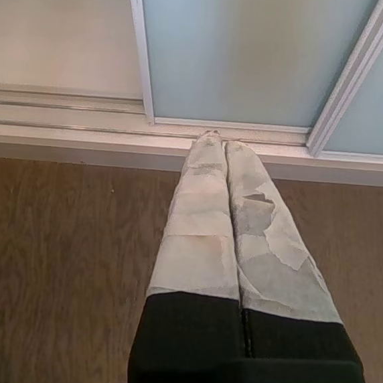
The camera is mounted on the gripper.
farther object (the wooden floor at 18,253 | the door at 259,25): The wooden floor.
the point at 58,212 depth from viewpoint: 72.7 centimeters.
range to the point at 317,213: 74.3 centimeters.
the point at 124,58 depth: 76.7 centimeters.
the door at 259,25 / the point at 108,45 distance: 35.6 centimeters.
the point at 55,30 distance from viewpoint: 78.6 centimeters.
